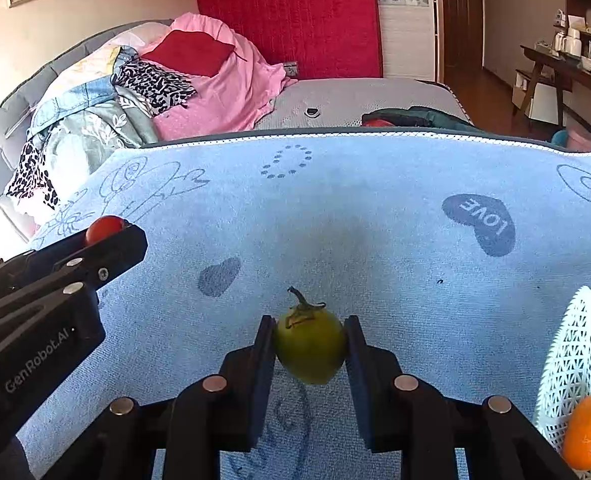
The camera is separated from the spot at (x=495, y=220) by 21.9 cm.
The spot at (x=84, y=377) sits 16.9 cm from the camera.
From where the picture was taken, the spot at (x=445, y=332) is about 16.3 cm away.
